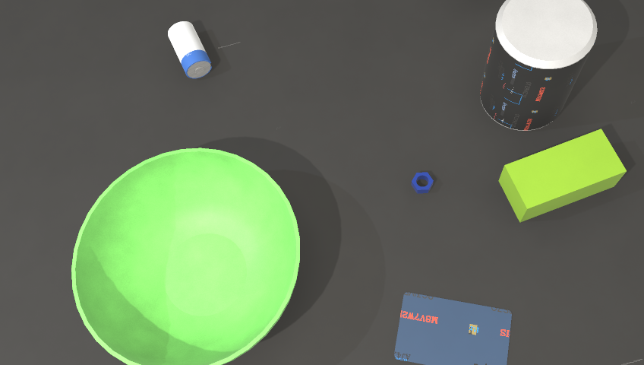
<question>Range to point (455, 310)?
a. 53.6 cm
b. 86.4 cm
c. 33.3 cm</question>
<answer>a</answer>
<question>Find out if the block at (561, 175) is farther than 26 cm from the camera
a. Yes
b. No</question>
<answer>a</answer>
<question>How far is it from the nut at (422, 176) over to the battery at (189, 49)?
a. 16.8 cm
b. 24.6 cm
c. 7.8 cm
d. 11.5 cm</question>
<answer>b</answer>
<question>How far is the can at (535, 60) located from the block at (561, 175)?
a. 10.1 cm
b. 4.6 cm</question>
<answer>a</answer>
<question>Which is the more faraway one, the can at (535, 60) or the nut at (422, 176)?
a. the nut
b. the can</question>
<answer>a</answer>
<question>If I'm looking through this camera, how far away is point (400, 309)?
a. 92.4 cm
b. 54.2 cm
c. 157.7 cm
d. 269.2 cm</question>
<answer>b</answer>
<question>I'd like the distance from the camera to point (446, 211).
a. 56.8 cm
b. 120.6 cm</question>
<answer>a</answer>
